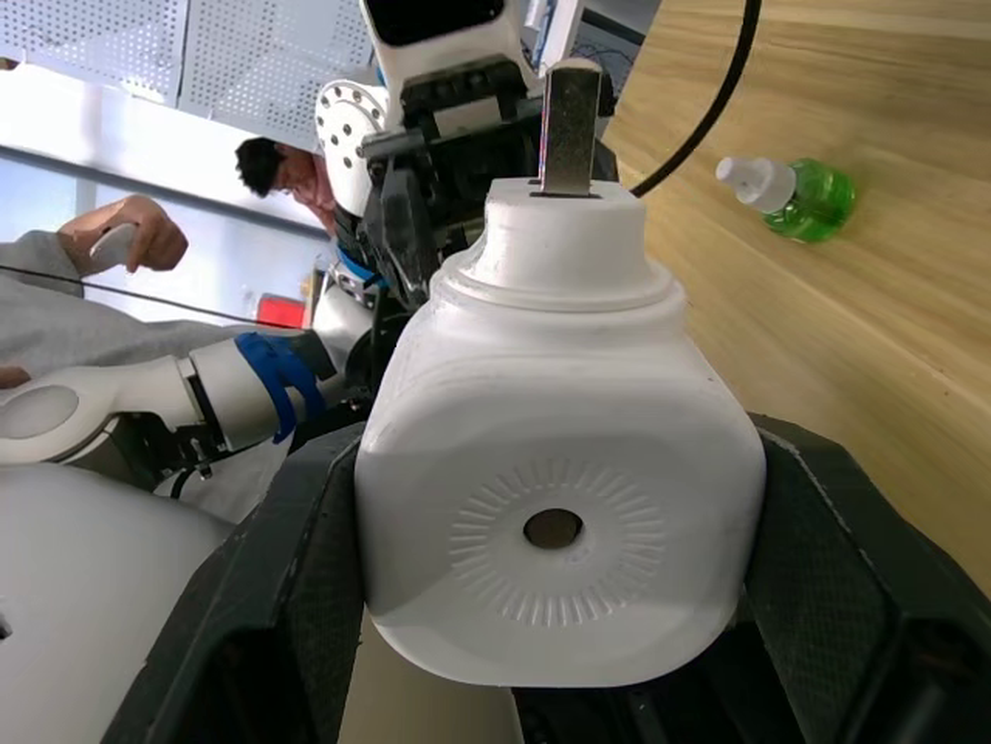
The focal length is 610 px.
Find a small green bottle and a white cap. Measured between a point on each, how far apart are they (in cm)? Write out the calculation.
Small green bottle: at (802, 197), depth ≈ 33.9 cm
White cap: at (762, 182), depth ≈ 33.4 cm
Difference in the image plane ≈ 2.6 cm
Depth difference = 33.9 - 33.4 = 0.5 cm
Distance = √(difference in the image plane² + depth difference²) = √(2.6² + 0.5²) = 2.6 cm
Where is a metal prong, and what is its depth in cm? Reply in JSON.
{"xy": [569, 93], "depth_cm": 7.9}
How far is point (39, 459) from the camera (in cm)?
29.9
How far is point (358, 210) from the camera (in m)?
0.315
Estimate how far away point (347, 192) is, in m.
0.314
